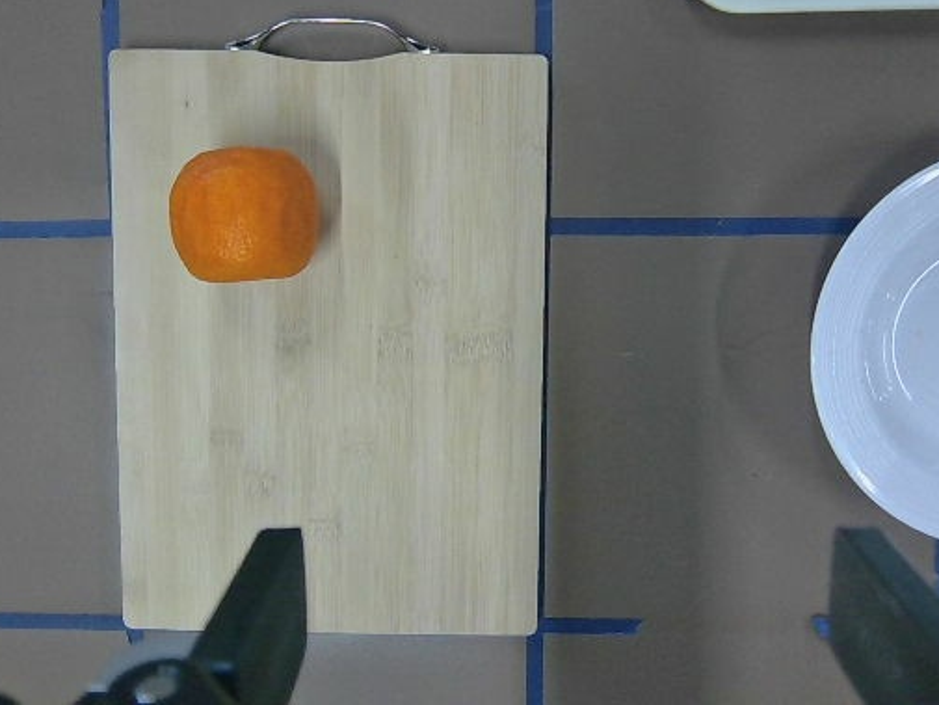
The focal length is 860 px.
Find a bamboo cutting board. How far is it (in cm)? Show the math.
Location: (352, 402)
Opposite edges: (321, 631), (329, 62)
Size in the image = sqrt((329 - 321)^2 + (631 - 62)^2) = 569 px
True size ≈ 32.9 cm
Depth = focal length * true size / size in the image = 860 * 32.9 / 569 = 49.7 cm
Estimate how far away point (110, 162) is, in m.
0.490
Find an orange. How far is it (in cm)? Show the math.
Location: (244, 212)
Opposite edges: (170, 214), (317, 214)
Size in the image = 317 - 170 = 147 px
True size ≈ 7.1 cm
Depth = focal length * true size / size in the image = 860 * 7.1 / 147 = 41.5 cm
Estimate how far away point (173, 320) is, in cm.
49.0
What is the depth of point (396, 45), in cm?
48.1
